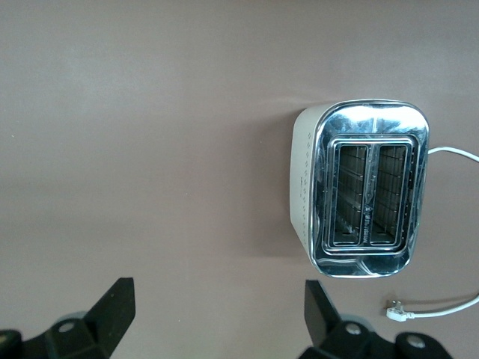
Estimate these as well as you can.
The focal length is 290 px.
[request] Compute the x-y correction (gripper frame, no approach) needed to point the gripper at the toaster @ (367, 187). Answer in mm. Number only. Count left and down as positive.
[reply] (-181, -25)
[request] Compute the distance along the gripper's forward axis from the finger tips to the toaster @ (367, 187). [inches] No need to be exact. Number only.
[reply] 9
